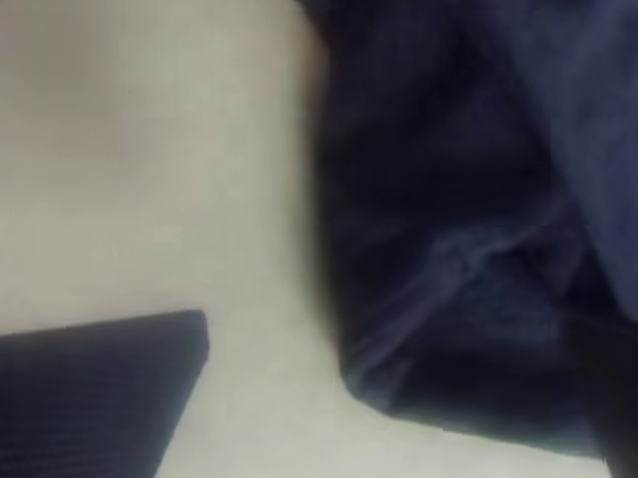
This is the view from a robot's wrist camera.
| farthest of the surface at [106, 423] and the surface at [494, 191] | surface at [494, 191] |
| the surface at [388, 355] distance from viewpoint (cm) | 14.9 |
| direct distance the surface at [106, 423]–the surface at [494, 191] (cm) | 11.5 |
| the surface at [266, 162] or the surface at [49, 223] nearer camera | surface at [49, 223] |
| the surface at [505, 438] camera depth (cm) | 15.5 |
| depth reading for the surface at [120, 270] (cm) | 14.3 |
